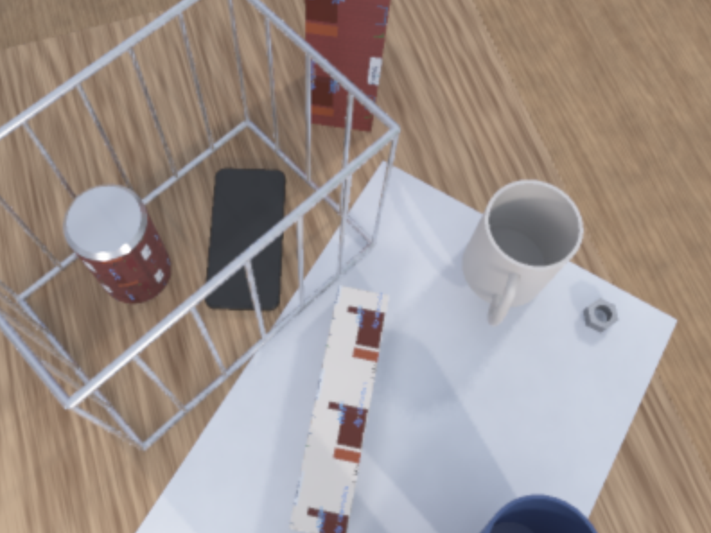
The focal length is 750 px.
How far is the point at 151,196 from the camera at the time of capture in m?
0.714

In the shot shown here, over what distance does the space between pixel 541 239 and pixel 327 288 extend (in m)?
0.205

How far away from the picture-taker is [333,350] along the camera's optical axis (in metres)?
0.639

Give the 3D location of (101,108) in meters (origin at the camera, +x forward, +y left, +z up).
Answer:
(0.754, 0.261, 0.162)

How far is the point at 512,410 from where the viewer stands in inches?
26.39

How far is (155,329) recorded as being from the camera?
45.5 centimetres

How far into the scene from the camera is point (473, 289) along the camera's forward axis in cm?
70.5

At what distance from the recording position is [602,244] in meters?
1.562

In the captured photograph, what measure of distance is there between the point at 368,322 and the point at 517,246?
174 mm

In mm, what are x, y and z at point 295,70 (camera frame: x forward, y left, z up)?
(783, 64, 207)

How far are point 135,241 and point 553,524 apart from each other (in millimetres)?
393

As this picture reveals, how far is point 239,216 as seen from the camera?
71.1cm

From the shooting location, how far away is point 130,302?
674 mm

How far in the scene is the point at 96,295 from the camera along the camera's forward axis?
68.6 centimetres

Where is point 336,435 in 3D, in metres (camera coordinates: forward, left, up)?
(0.615, 0.016, -0.138)
